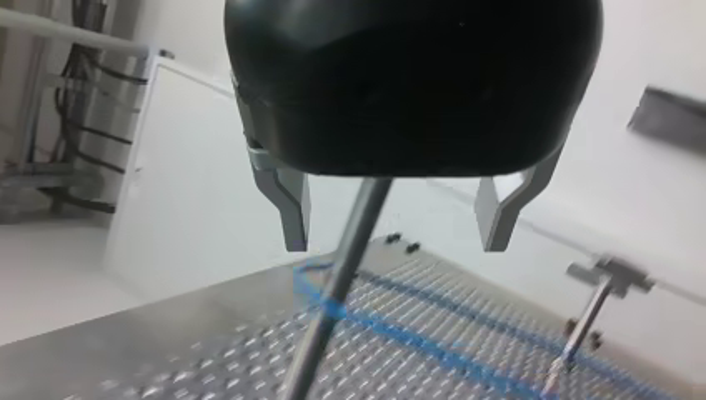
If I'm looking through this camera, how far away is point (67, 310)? 138.5 cm.
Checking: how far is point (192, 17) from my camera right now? 172.8 cm.
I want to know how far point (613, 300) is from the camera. 100.9 cm.
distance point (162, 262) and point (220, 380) 135.2 cm.
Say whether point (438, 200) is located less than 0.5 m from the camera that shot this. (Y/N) N.
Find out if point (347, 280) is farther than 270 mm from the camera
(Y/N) N.
